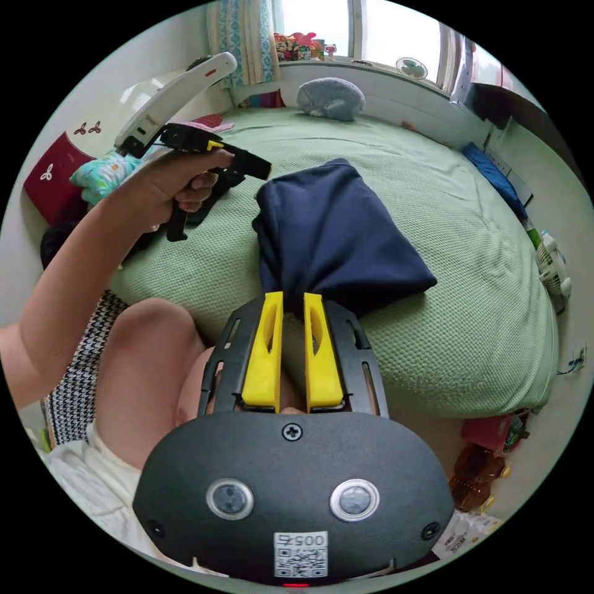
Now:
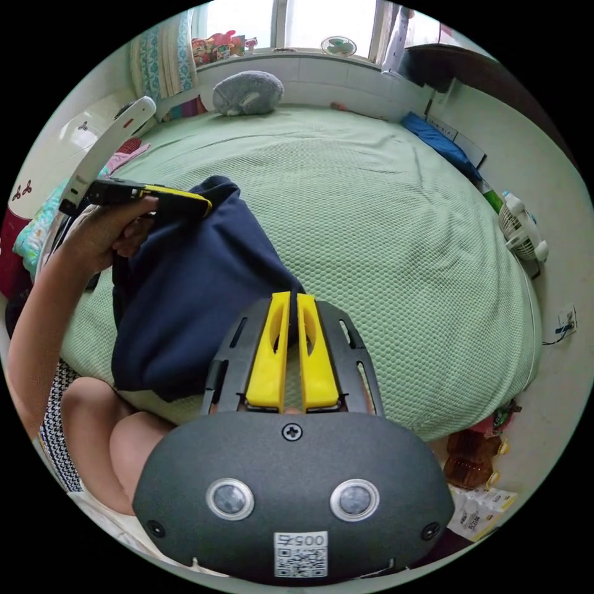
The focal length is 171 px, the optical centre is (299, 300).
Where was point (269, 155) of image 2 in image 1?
[373, 162]
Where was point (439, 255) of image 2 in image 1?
[492, 266]
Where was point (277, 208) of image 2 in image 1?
[392, 205]
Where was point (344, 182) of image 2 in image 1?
[433, 199]
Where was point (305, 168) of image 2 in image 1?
[403, 181]
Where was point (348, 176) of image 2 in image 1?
[434, 195]
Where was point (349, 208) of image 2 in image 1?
[439, 219]
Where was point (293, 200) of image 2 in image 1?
[402, 203]
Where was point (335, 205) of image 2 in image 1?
[431, 214]
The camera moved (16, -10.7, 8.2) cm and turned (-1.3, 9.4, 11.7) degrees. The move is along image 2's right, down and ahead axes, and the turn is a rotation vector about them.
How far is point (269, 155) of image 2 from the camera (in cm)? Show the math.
In image 1: (373, 162)
Lens distortion: too large to triangulate
Estimated depth ~ 37.4 cm
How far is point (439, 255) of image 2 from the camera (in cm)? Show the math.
In image 1: (492, 266)
Lens distortion: too large to triangulate
Estimated depth ~ 26.9 cm
